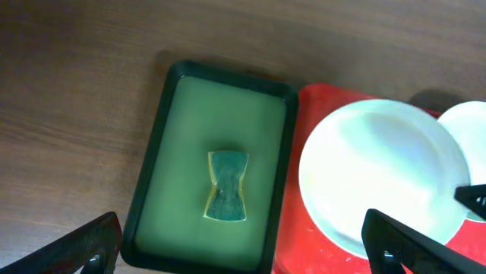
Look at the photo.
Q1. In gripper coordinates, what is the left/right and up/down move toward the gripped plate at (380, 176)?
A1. right: 16.0 centimetres / down: 9.4 centimetres

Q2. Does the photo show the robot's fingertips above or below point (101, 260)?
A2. above

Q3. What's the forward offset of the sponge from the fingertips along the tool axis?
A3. 19.5 centimetres

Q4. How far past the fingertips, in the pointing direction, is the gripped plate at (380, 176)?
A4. 16.7 centimetres

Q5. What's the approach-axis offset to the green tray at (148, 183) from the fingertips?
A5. 20.1 centimetres

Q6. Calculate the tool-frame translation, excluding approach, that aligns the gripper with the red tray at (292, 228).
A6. right: 7.0 centimetres / down: 19.9 centimetres

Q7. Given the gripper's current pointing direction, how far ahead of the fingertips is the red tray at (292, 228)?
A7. 18.8 centimetres

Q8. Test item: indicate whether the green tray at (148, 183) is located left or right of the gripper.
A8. left

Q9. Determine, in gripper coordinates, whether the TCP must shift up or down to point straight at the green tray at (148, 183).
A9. down

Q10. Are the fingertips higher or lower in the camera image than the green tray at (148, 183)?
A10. lower

